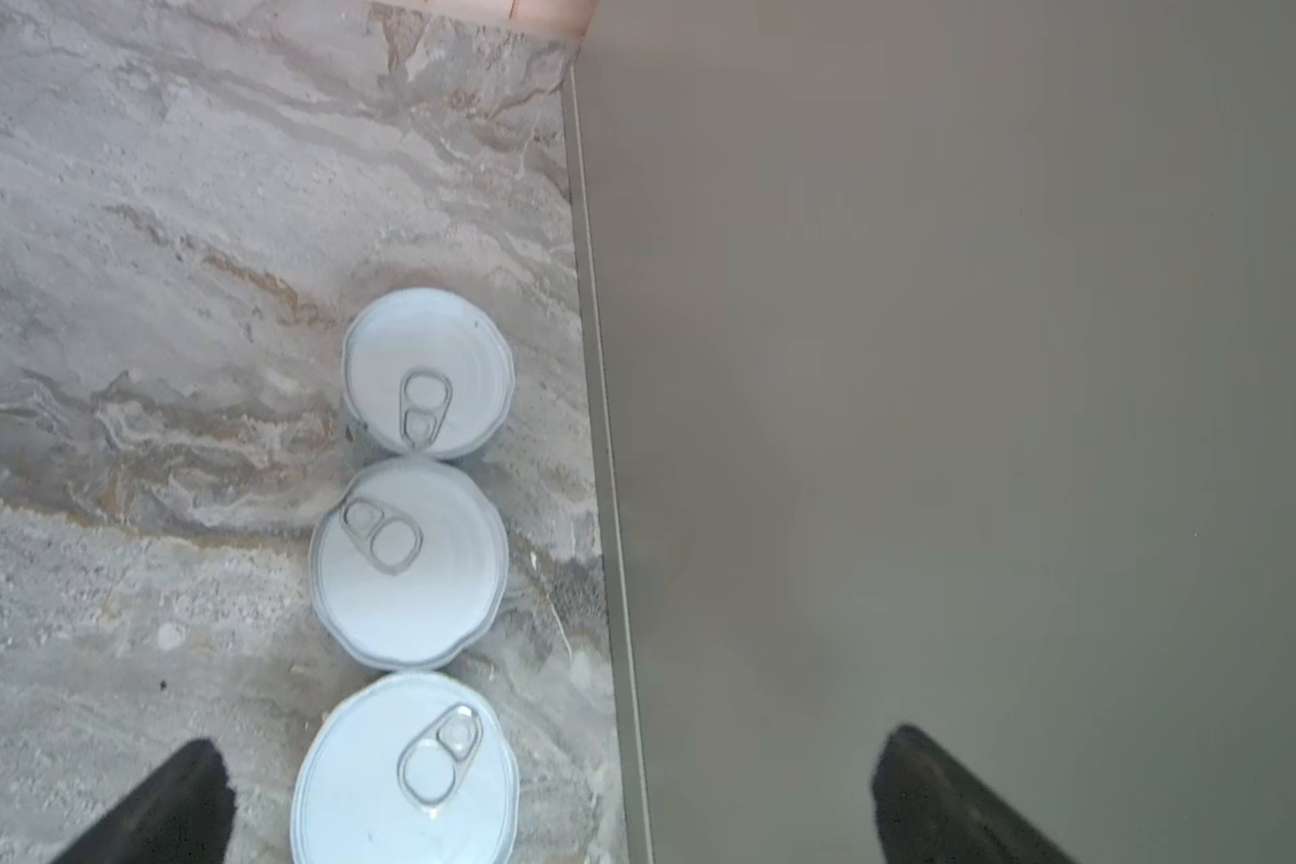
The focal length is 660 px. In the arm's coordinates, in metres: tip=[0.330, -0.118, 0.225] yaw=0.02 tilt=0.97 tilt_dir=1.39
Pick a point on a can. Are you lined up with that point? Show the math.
Can: pixel (402, 828)
Where the gripper would land, going straight down: (420, 770)
Offset right in the picture ≈ -0.004 m
Offset up in the picture ≈ -0.016 m
Picture right, in the arm's axes = (cos(yaw), sin(yaw)) = (cos(0.02), sin(0.02)) = (1.000, 0.020)
Picture up, in the arm's axes = (-sin(yaw), cos(yaw)) = (-0.020, 1.000)
Move = offset right * picture right + offset up * picture up = -0.004 * (1.000, 0.020) + (-0.016) * (-0.020, 1.000) = (-0.004, -0.016) m
New position = tip + move = (0.330, -0.118) + (-0.004, -0.016) = (0.326, -0.134) m
Distance to move = sqrt((-0.004)^2 + (-0.016)^2) = 0.016 m
Lined up (within 0.02 m)? 0.016 < 0.02, so yes
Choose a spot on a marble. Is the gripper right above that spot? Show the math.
Marble: pixel (33, 187)
Where the gripper would land, going straight down: (420, 770)
Offset right in the picture ≈ -0.203 m
Offset up in the picture ≈ 0.241 m
Picture right, in the arm's axes = (cos(yaw), sin(yaw)) = (cos(0.02), sin(0.02)) = (1.000, 0.020)
Picture up, in the arm's axes = (-sin(yaw), cos(yaw)) = (-0.020, 1.000)
Move = offset right * picture right + offset up * picture up = -0.203 * (1.000, 0.020) + 0.241 * (-0.020, 1.000) = (-0.208, 0.237) m
New position = tip + move = (0.330, -0.118) + (-0.208, 0.237) = (0.122, 0.119) m
Distance to move = sqrt((-0.208)^2 + 0.237^2) = 0.315 m
Lined up (within 0.02 m)? 0.315 >= 0.02, so no
